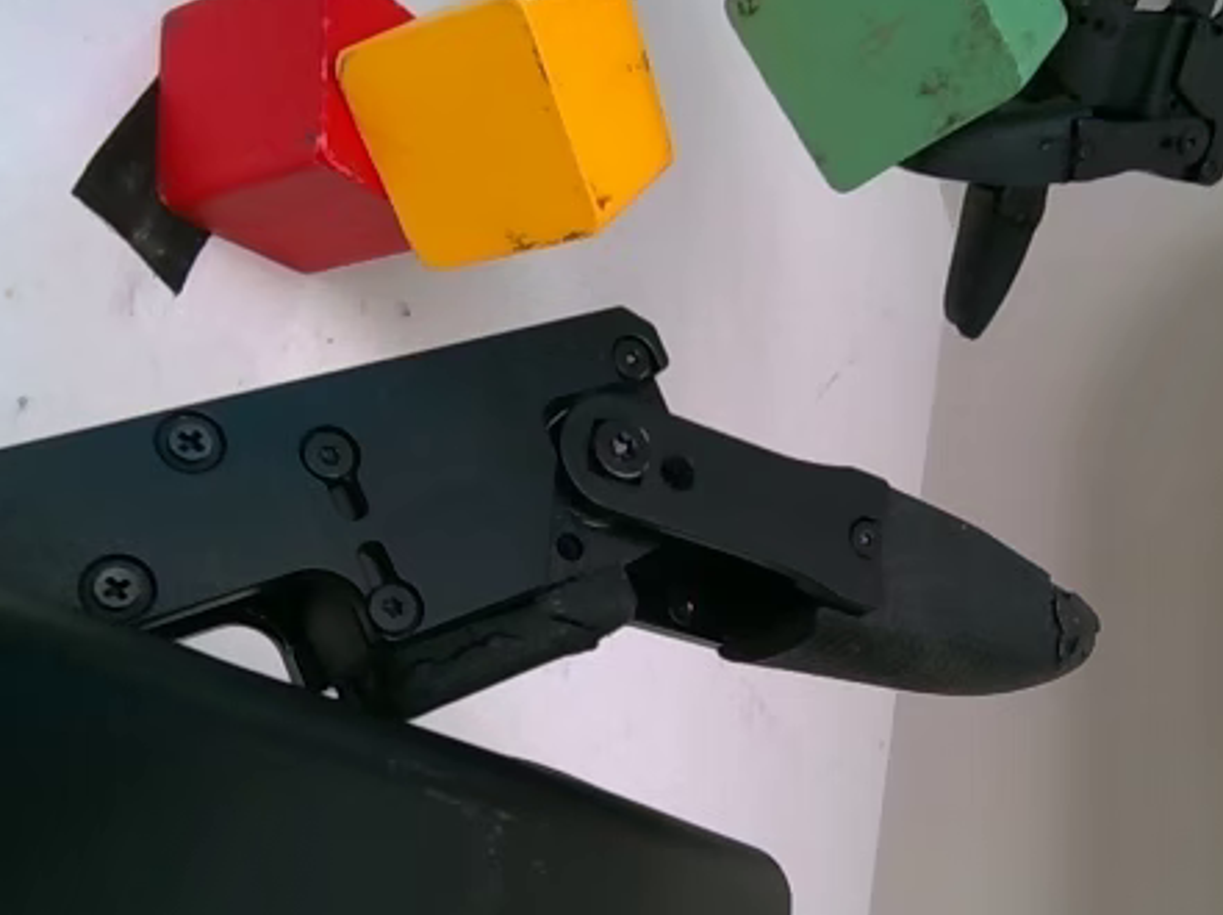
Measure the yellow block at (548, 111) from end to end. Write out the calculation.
Actual span ~ 6.4 cm
Edge pixels: (379, 168), (652, 77)
Apparent span = sqrt((652 - 379)**2 + (168 - 77)**2) = 288 px
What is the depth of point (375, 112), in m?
0.226
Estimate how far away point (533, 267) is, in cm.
38.5
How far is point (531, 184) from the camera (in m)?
0.226
